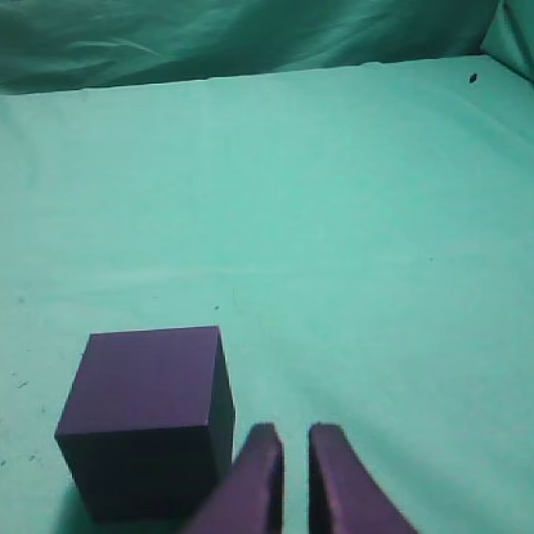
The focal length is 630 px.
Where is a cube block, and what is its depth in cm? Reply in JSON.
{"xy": [148, 414], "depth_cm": 23.2}
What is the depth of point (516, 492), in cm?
25.9
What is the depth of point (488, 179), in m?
0.462
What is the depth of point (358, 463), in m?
0.099
